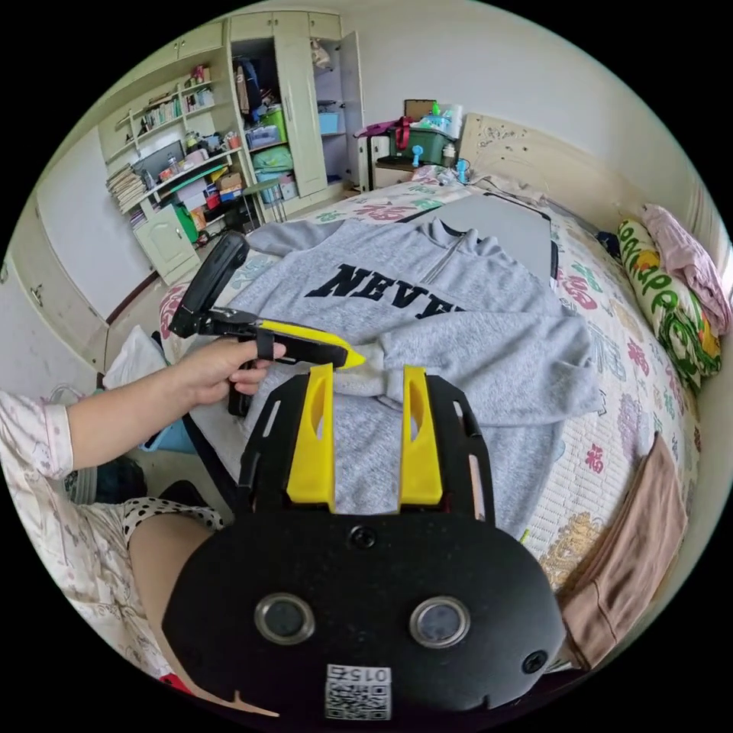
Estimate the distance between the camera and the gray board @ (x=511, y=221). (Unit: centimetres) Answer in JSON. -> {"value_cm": 92.5}
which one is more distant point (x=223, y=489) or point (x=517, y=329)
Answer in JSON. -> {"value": "point (x=517, y=329)"}
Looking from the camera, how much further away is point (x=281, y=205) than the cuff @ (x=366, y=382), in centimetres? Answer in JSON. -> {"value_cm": 220.7}
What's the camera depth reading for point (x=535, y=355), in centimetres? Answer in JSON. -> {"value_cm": 43.2}
